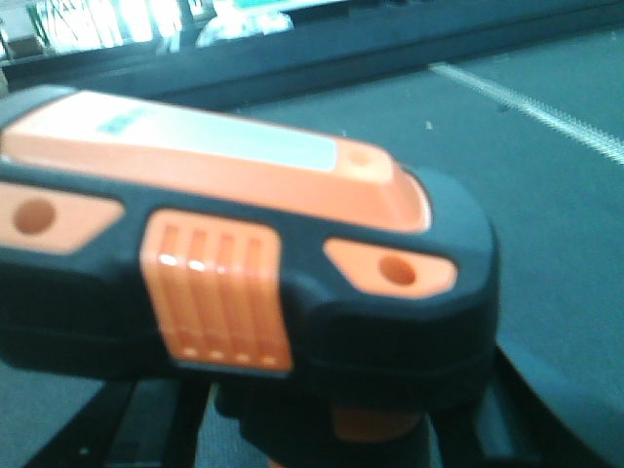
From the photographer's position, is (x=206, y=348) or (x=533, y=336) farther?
(x=533, y=336)

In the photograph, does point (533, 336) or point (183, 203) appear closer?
point (183, 203)

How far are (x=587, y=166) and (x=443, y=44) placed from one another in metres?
0.38

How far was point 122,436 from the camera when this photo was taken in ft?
0.26

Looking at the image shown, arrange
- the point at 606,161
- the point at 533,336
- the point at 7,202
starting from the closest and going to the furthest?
1. the point at 7,202
2. the point at 533,336
3. the point at 606,161

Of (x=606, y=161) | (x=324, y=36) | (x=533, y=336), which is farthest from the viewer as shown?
(x=324, y=36)

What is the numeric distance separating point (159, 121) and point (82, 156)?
1.7cm

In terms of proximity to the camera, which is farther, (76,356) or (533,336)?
(533,336)

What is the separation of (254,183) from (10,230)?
0.109 ft

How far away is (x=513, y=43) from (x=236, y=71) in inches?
16.89

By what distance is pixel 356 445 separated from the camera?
92 mm

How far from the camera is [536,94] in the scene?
1.896 feet

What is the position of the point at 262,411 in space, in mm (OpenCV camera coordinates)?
(-10, 38, 93)

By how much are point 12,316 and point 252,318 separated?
0.03 meters

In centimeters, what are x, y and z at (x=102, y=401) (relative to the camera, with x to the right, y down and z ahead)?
(-3.6, 3.2, 8.3)

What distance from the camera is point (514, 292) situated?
0.30 m

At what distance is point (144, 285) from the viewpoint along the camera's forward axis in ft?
0.21

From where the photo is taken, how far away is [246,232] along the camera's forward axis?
0.223 feet

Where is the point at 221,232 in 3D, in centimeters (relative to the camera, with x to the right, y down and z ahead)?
(-1.3, 0.2, 6.7)

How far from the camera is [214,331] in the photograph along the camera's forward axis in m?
0.07

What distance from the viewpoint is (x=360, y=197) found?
0.07 meters

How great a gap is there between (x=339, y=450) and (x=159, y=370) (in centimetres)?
4.2

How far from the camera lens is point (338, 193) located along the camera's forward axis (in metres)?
0.07
